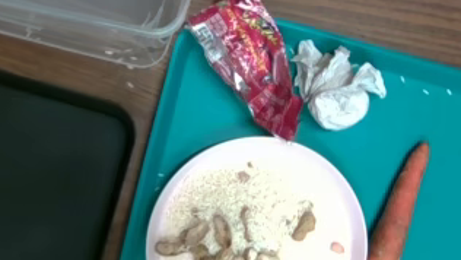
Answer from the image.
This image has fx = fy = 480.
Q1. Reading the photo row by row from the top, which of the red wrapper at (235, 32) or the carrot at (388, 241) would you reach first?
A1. the red wrapper

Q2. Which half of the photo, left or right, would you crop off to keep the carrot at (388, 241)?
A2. left

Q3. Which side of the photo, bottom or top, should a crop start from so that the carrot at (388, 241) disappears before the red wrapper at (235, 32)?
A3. bottom

